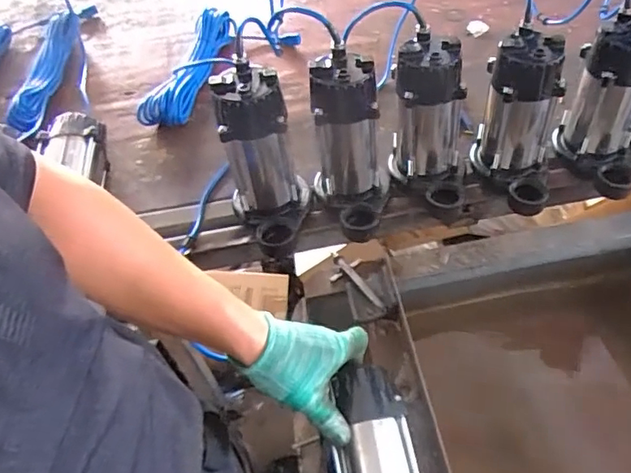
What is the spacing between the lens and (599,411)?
767 mm

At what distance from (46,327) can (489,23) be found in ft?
3.543

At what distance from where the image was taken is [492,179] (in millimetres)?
789

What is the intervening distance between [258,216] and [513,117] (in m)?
0.418

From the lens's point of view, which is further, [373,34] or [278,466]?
[278,466]

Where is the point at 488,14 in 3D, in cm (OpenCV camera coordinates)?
(38.1, -48.9, 109.7)

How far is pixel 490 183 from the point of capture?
2.598ft

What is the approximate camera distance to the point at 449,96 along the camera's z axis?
0.672m

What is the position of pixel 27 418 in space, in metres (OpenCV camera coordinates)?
(-0.131, 0.082, 0.261)

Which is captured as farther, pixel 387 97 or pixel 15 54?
pixel 15 54

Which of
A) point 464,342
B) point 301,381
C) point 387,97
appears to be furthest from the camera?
point 387,97

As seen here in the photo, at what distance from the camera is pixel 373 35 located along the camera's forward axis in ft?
3.463

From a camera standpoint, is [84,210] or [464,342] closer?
[84,210]

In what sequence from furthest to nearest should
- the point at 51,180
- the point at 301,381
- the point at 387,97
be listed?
the point at 387,97, the point at 301,381, the point at 51,180

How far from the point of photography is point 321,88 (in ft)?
2.198

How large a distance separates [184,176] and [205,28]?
388 millimetres

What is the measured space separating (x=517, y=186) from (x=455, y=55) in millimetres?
230

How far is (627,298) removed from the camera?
77.0cm

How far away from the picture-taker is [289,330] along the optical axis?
0.523 m

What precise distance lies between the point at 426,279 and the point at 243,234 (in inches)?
11.07

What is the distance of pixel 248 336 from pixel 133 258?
0.392 feet

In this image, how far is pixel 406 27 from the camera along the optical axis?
1010 millimetres

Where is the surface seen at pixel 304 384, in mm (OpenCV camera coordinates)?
(-9, 138, 510)
